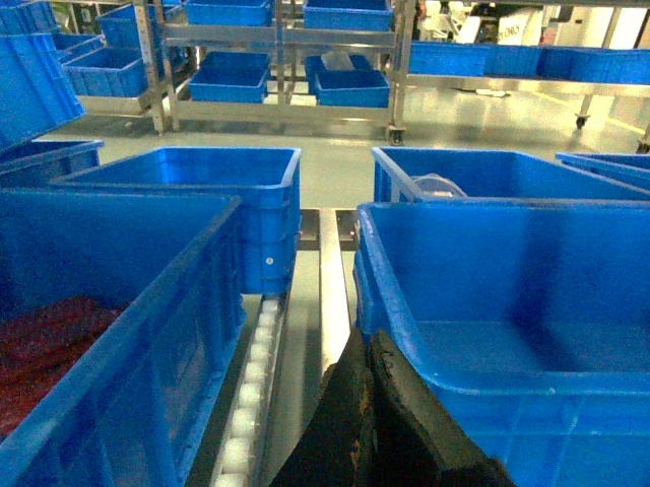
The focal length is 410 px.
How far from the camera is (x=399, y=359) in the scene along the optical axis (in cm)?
8.4

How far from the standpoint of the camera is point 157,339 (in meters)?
0.264

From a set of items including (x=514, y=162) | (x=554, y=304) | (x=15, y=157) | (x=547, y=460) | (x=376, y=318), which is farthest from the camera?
(x=514, y=162)

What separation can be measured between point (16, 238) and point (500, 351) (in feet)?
2.032

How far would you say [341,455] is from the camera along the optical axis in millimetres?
65

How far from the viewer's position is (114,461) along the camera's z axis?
210 millimetres

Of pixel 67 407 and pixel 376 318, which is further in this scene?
pixel 376 318

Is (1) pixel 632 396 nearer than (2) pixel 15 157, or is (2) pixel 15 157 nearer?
(1) pixel 632 396

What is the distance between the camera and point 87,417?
18.2 centimetres

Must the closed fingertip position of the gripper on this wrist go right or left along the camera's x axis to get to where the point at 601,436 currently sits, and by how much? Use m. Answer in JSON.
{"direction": "right", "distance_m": 0.121}

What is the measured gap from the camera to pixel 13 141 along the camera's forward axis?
2.208 feet

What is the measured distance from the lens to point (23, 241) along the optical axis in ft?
1.685

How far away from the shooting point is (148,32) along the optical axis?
2087 millimetres

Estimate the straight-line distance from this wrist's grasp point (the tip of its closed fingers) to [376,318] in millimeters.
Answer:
193

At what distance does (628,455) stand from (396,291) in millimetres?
149

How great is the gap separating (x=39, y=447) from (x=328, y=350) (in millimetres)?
400

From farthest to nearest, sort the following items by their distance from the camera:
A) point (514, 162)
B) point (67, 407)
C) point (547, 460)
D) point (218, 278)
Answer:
point (514, 162), point (218, 278), point (547, 460), point (67, 407)

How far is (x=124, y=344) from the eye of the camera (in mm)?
216

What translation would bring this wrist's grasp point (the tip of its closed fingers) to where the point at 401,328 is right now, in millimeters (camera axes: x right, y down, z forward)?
(29, 20, 128)

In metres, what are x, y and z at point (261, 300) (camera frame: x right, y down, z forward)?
(-0.104, 0.070, 0.587)

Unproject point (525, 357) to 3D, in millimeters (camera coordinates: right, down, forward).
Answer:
(230, 127, 487)

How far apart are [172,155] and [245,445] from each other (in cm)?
74.1

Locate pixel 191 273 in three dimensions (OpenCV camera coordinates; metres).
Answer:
(-0.116, 0.017, 0.331)

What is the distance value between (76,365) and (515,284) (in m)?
0.488

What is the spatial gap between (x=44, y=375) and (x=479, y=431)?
0.393 m

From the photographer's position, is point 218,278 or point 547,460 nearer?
point 547,460

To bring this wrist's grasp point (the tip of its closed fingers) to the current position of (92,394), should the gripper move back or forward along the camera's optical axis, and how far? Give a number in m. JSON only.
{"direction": "forward", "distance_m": 0.084}
